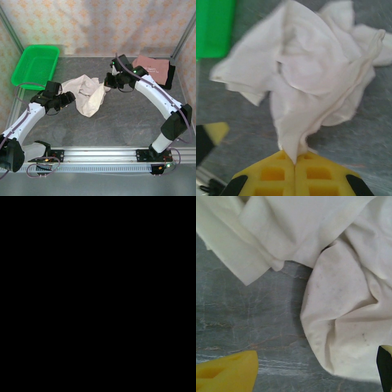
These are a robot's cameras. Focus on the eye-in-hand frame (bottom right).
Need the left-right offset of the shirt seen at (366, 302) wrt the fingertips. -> 6.7 cm right
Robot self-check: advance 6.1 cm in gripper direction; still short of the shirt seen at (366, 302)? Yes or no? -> Yes
